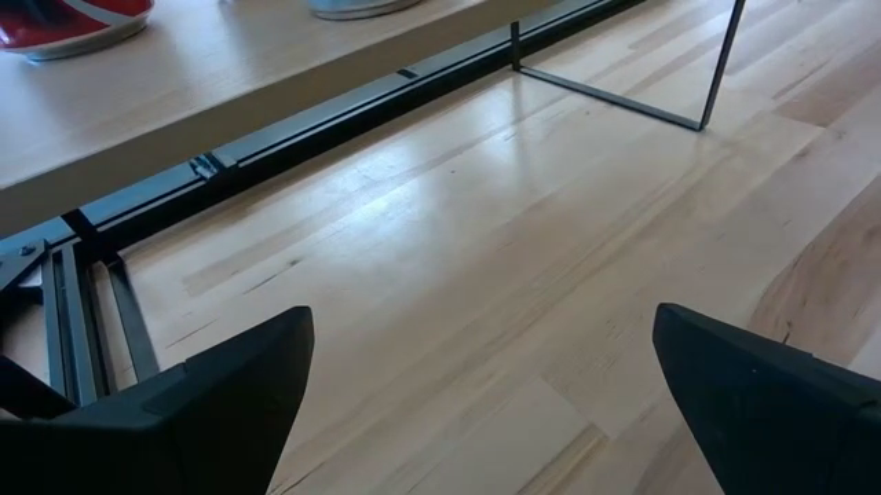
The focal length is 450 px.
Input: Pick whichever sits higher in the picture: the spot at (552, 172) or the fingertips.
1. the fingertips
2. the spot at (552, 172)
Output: 2
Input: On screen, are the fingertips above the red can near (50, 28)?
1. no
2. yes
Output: 1
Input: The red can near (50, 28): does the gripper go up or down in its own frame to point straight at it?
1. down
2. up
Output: 2
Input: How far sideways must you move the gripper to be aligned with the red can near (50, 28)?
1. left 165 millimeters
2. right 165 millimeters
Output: 1
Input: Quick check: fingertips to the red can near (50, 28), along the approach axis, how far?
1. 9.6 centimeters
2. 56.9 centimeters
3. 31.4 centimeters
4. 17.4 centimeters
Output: 1
